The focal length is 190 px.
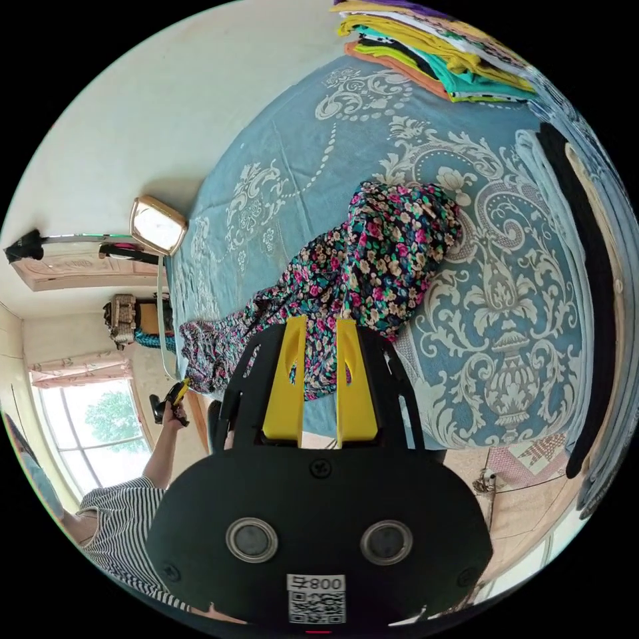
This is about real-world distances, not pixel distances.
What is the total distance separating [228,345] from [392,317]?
416mm

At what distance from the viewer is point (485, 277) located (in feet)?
0.508

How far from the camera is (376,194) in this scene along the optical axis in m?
0.201

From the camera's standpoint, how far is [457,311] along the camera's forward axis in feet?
0.583

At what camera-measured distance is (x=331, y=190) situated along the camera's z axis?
0.875ft

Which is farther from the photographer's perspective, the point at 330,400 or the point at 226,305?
the point at 226,305

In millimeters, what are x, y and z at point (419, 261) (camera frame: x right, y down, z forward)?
(102, -66, 172)

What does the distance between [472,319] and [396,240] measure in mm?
125

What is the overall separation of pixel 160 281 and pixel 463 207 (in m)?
1.506

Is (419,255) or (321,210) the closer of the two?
(419,255)

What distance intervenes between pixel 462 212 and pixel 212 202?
2.682 ft

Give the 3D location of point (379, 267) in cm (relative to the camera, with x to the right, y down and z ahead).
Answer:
(6.5, -6.5, 20.0)

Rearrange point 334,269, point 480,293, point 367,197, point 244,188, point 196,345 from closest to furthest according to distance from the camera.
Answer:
point 480,293 < point 367,197 < point 334,269 < point 244,188 < point 196,345

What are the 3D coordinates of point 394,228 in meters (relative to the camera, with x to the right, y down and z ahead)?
(0.085, -0.113, 0.191)

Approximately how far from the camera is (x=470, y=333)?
0.170 meters

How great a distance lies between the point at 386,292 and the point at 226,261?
49.1 cm

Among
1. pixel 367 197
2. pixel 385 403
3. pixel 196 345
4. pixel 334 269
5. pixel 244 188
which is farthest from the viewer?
pixel 196 345

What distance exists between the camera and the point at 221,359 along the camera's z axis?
1.576 feet

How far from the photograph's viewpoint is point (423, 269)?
17.7cm

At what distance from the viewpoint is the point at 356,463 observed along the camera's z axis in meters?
0.045

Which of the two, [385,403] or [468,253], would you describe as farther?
[468,253]

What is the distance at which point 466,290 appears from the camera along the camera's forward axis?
0.559 ft

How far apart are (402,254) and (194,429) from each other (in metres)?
4.427
